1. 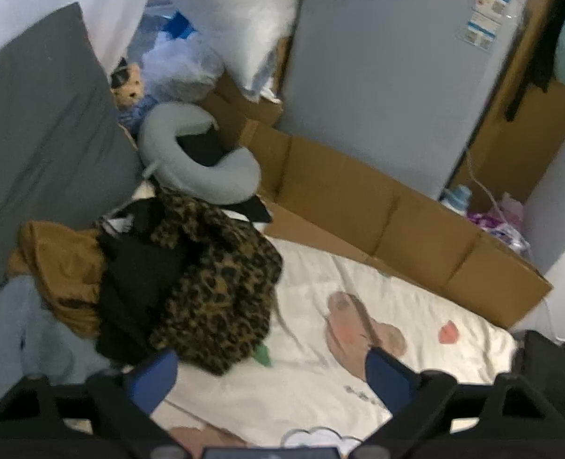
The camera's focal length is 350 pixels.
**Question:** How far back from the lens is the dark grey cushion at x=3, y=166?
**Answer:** 359 mm

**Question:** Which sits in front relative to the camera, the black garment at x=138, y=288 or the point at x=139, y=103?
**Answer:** the black garment at x=138, y=288

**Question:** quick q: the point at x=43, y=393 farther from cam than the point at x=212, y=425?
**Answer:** nope

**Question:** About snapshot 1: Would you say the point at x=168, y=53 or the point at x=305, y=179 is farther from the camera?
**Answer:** the point at x=305, y=179

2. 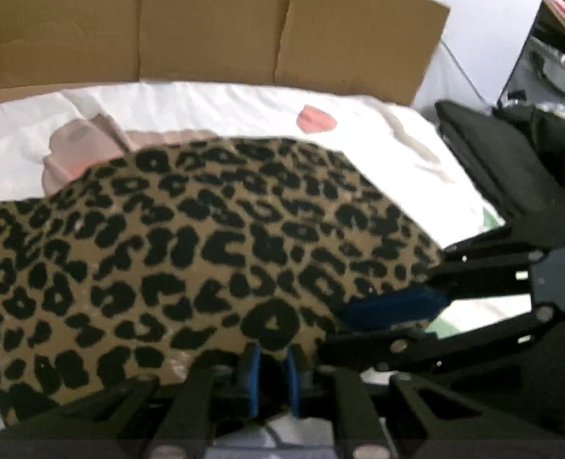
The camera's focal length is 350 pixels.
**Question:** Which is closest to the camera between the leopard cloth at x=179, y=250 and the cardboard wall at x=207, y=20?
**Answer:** the leopard cloth

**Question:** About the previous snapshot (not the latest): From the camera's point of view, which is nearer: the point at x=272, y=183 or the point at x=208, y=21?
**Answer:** the point at x=208, y=21

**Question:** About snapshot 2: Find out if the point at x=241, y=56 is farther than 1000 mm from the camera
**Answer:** nope

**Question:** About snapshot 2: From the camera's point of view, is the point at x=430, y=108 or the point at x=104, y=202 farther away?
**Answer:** the point at x=430, y=108

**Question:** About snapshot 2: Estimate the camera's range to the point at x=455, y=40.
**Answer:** 463 mm

